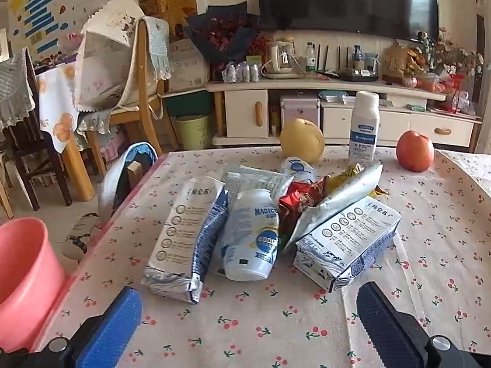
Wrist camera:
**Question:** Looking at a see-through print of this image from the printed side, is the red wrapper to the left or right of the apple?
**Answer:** left

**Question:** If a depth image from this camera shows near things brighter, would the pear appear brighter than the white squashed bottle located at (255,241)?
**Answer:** no

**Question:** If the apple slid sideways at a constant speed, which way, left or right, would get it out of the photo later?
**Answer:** left

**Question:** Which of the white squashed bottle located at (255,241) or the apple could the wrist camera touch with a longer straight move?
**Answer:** the apple

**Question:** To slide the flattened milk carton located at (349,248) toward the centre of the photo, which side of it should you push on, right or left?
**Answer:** right

